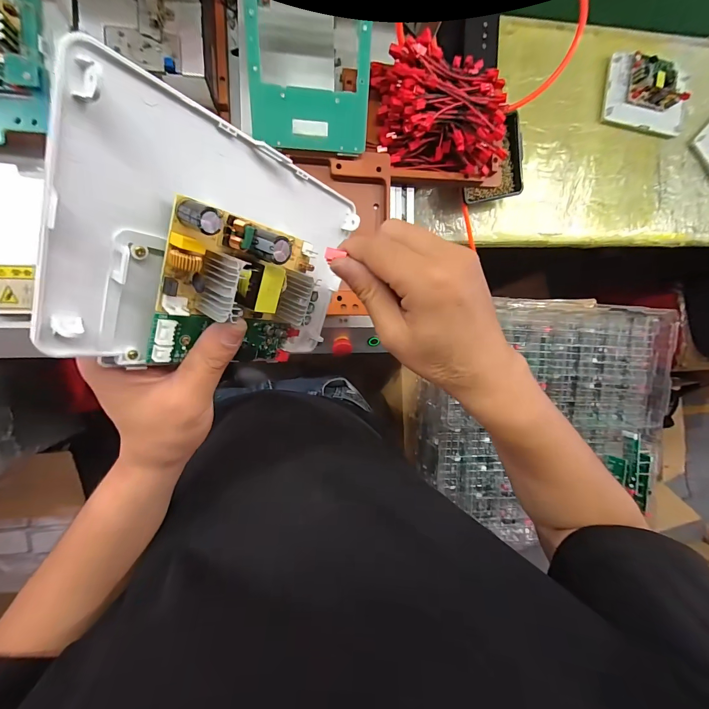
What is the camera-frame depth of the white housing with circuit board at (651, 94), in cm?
65.1
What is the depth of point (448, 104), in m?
0.407
